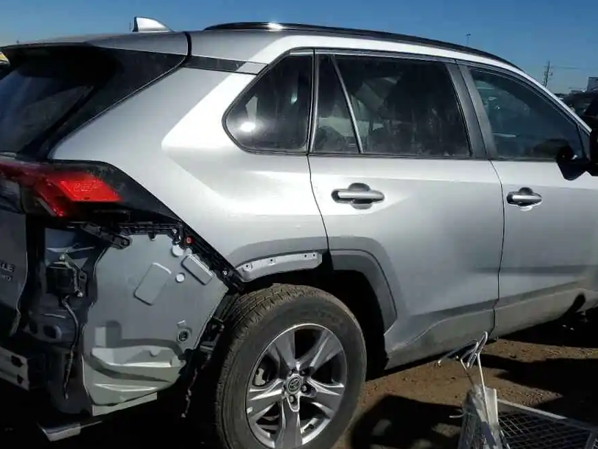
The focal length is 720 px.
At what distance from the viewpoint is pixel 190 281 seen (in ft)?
8.60

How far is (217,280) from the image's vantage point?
270cm

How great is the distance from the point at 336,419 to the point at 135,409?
0.89 m

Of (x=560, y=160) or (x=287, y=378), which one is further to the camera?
(x=560, y=160)

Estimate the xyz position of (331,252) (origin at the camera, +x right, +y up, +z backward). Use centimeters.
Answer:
(13, -12, -299)

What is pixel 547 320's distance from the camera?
429 centimetres

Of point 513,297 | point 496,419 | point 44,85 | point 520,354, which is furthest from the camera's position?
point 520,354

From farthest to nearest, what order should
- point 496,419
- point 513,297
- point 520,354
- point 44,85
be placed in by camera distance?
point 520,354 → point 513,297 → point 44,85 → point 496,419

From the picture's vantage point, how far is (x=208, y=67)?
2.84m

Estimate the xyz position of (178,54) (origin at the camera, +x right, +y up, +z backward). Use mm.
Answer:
(-477, 673, -2836)

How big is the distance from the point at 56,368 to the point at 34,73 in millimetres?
1309

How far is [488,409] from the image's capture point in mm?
2455

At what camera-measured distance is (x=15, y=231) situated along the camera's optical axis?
2567 mm

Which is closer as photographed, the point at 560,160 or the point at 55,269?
the point at 55,269

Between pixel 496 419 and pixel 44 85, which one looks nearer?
pixel 496 419

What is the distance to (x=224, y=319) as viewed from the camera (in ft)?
9.12

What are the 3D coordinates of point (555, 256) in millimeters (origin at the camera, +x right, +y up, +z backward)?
(1413, -177, -4014)

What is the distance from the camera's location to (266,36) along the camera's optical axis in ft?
10.0

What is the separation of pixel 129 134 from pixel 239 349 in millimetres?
907

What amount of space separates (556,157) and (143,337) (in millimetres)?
2614

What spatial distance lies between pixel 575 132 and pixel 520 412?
2.02m

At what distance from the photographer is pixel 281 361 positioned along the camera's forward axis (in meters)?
2.96

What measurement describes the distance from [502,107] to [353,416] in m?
1.85
